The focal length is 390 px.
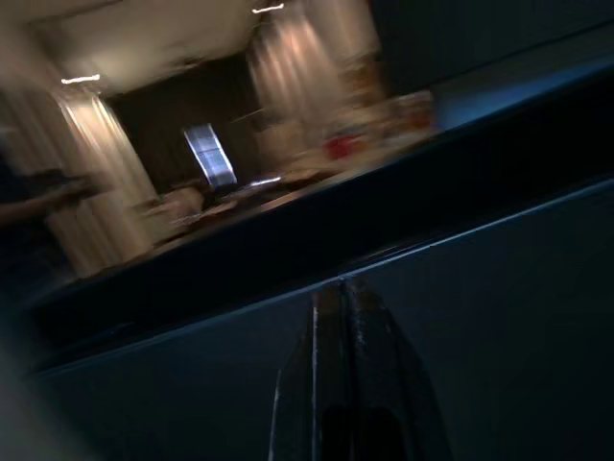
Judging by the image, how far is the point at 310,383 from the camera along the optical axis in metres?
0.069

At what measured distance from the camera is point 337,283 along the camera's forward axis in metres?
0.100

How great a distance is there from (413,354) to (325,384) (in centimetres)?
1.9

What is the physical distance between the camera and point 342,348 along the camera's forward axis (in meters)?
0.075

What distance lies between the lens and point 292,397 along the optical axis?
2.72 inches

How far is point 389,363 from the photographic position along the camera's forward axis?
0.072 meters

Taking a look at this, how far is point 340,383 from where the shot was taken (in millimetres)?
69

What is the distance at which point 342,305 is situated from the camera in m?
0.089

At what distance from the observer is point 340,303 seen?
0.090 metres

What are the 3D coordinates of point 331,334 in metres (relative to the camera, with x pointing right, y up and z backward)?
(0.005, -0.022, -0.078)

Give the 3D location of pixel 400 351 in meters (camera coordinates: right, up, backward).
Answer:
(0.018, -0.025, -0.075)

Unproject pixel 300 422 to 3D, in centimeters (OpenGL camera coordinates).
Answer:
(-0.1, -3.3, -6.4)

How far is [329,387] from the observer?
0.068 metres

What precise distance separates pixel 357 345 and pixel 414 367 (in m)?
0.011
